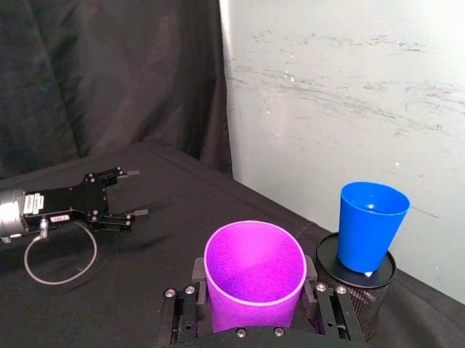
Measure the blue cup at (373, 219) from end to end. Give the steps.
Physical size ≈ 9.3 cm
Edges: (371, 271), (376, 182)
Size in pixels = sqrt((376 - 371)^2 + (271 - 182)^2) = 89 px
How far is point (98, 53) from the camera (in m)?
0.745
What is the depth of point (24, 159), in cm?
71.8
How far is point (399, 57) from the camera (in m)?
0.563
